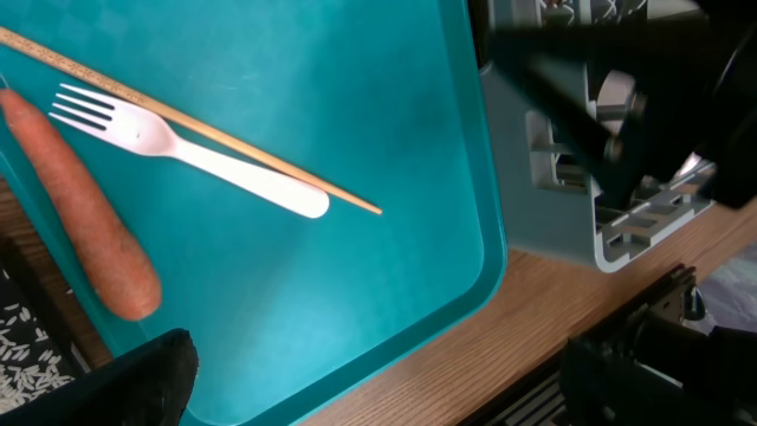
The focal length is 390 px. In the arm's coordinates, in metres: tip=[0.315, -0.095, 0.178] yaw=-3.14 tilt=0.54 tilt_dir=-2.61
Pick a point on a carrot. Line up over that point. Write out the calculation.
Carrot: pixel (120, 271)
Going straight down, the gripper lands at: (250, 216)
Offset right in the image: about -0.073 m
Offset up in the image: about -0.019 m
Image right, in the arm's axes = (cos(yaw), sin(yaw)) = (cos(-3.14), sin(-3.14)) = (-1.000, -0.002)
Image up, in the arm's axes = (-sin(yaw), cos(yaw)) = (0.002, -1.000)
Move = offset right * image right + offset up * image up = -0.073 * (-1.000, -0.002) + (-0.019) * (0.002, -1.000) = (0.073, 0.019) m
Goal = tip + move = (0.315, -0.095) + (0.073, 0.019) = (0.388, -0.076) m
Length of the move = sqrt(0.073^2 + 0.019^2) = 0.075 m
Already lined up (within 0.02 m)? 0.075 >= 0.02, so no
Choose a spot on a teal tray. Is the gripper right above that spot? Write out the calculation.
Teal tray: pixel (335, 81)
Going straight down, the gripper lands at: (250, 216)
Offset right in the image: about 0.061 m
Offset up in the image: about 0.091 m
Image right, in the arm's axes = (cos(yaw), sin(yaw)) = (cos(-3.14), sin(-3.14)) = (-1.000, -0.002)
Image up, in the arm's axes = (-sin(yaw), cos(yaw)) = (0.002, -1.000)
Move = offset right * image right + offset up * image up = 0.061 * (-1.000, -0.002) + 0.091 * (0.002, -1.000) = (-0.061, -0.091) m
Goal = tip + move = (0.315, -0.095) + (-0.061, -0.091) = (0.254, -0.186) m
Length of the move = sqrt((-0.061)^2 + (-0.091)^2) = 0.110 m
Lined up (within 0.02 m)? 0.110 >= 0.02, so no
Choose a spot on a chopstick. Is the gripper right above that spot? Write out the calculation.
Chopstick: pixel (19, 43)
Going straight down, the gripper lands at: (250, 216)
Offset right in the image: about -0.104 m
Offset up in the image: about 0.096 m
Image right, in the arm's axes = (cos(yaw), sin(yaw)) = (cos(-3.14), sin(-3.14)) = (-1.000, -0.002)
Image up, in the arm's axes = (-sin(yaw), cos(yaw)) = (0.002, -1.000)
Move = offset right * image right + offset up * image up = -0.104 * (-1.000, -0.002) + 0.096 * (0.002, -1.000) = (0.104, -0.096) m
Goal = tip + move = (0.315, -0.095) + (0.104, -0.096) = (0.419, -0.191) m
Length of the move = sqrt(0.104^2 + (-0.096)^2) = 0.142 m
Lined up (within 0.02 m)? 0.142 >= 0.02, so no
